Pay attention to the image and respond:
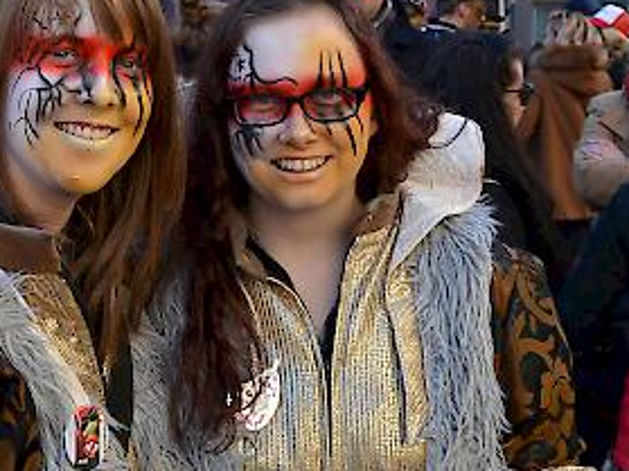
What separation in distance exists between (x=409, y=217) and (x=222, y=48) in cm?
40

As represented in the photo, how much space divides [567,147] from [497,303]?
10.5 ft

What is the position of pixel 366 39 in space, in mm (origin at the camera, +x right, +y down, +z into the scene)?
(82, -310, 2202)

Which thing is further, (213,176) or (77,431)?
(213,176)

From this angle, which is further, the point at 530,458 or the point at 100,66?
the point at 530,458

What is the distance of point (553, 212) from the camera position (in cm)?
463

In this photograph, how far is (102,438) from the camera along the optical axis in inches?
69.9

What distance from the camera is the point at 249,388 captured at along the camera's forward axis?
206cm

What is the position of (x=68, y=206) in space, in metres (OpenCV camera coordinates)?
(-0.33, -0.04, 1.88)

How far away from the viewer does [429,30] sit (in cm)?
529

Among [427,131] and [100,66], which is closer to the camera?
[100,66]

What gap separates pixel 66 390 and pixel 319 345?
1.64 feet

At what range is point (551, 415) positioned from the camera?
2.19 metres

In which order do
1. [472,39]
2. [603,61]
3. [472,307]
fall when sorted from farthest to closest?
[603,61], [472,39], [472,307]

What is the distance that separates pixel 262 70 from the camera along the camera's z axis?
2131 mm

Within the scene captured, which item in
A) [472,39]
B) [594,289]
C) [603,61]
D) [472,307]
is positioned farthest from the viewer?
[603,61]

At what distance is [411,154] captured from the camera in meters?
2.24

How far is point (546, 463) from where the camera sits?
7.29 ft

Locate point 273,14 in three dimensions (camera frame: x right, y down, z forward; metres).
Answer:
(-0.06, -0.35, 2.17)

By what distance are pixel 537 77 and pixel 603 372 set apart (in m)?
2.02

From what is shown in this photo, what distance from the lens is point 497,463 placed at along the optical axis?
2.10 meters

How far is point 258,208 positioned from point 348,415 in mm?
358

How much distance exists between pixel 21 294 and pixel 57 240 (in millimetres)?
130
